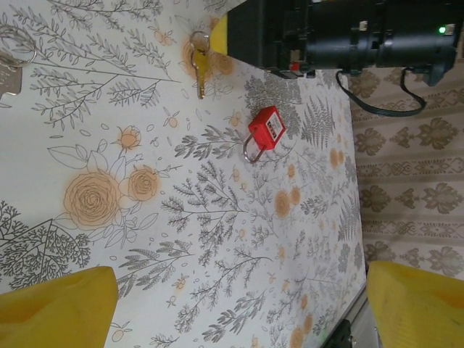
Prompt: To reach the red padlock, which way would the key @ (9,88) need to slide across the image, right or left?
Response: right

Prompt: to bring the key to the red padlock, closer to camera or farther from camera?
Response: farther

